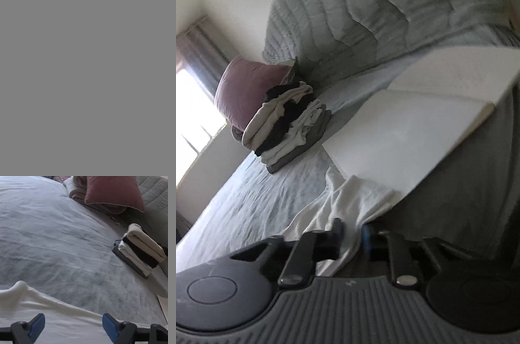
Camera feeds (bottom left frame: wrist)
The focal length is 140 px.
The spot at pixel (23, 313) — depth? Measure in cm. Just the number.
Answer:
17.0
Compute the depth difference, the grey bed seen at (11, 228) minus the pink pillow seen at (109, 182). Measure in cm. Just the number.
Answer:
-47.1
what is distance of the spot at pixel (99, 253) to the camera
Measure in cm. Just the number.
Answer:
46.6
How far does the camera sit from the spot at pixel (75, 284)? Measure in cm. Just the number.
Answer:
28.2
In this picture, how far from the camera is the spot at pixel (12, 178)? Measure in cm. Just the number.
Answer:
73.2
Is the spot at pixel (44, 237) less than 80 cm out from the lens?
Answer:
yes
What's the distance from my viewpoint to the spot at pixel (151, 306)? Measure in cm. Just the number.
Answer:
40.0
